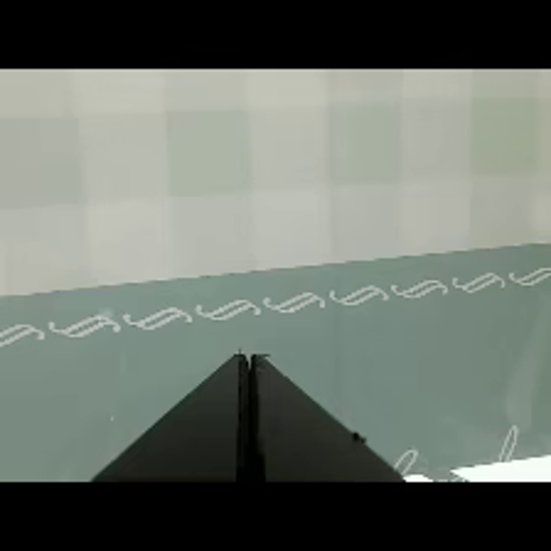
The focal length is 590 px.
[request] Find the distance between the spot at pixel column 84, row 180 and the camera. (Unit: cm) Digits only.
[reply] 27.1
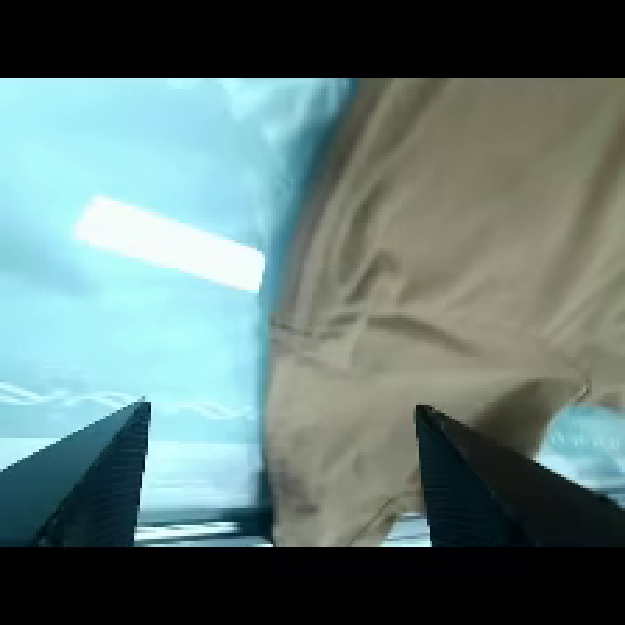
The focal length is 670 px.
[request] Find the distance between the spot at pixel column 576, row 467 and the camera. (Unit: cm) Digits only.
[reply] 50.2
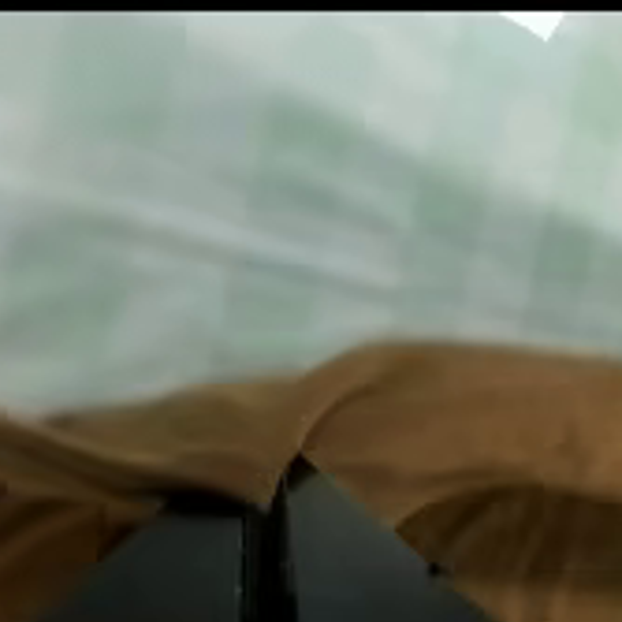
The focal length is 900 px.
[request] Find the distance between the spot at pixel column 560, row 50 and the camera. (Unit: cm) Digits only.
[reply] 40.4
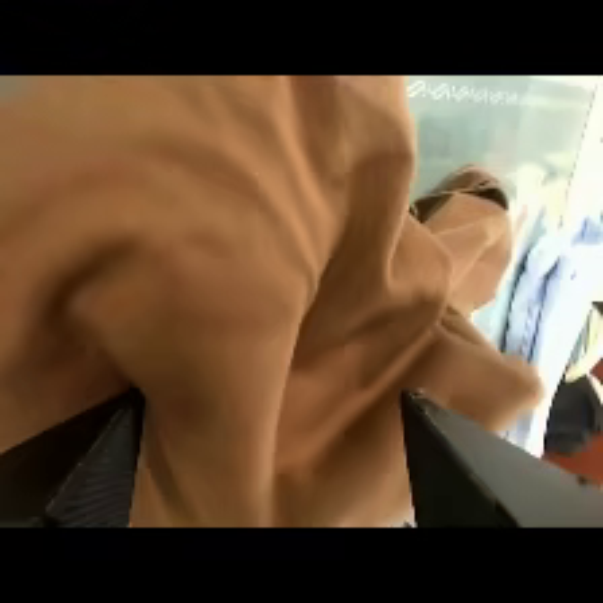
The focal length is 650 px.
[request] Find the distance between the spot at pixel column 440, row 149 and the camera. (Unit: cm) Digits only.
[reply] 41.8
